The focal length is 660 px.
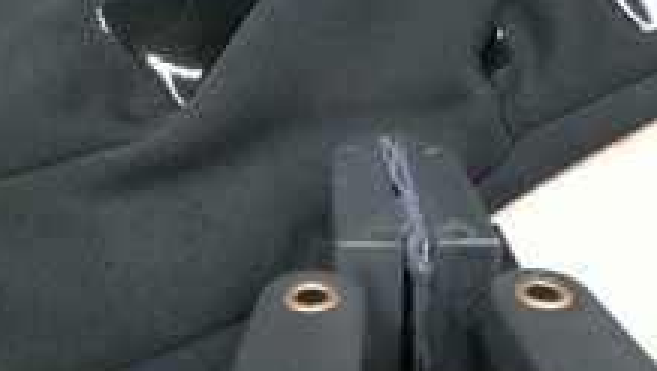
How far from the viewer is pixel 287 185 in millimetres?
115

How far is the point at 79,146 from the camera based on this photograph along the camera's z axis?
4.35 inches

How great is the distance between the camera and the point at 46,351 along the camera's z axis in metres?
0.099

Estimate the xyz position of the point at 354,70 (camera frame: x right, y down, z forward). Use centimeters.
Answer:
(0.5, -2.2, 12.4)

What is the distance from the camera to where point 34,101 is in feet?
0.363

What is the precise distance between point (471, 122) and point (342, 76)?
0.087ft

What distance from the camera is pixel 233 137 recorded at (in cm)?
11.6

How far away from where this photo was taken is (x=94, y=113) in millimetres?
113

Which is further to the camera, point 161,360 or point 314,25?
point 314,25

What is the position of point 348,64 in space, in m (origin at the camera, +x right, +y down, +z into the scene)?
(0.004, -0.023, 0.124)

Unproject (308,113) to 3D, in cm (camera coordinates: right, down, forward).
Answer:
(-0.4, -1.4, 12.1)

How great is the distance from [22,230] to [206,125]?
34 millimetres

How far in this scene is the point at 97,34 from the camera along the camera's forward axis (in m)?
0.117

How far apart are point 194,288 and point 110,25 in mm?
51

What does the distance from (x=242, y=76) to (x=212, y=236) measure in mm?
29

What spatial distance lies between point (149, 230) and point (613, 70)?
92mm

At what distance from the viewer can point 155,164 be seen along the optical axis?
11.1cm

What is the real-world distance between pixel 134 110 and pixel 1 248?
3.1 cm

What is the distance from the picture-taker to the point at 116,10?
11.9 centimetres

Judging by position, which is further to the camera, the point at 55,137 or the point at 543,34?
the point at 543,34
